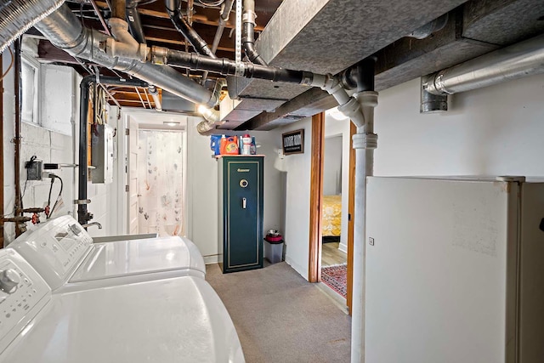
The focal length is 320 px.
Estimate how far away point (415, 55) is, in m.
1.471
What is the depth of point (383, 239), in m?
1.447
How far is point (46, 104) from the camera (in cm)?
189.4
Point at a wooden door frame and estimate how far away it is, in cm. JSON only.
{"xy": [320, 201], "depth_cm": 307.3}
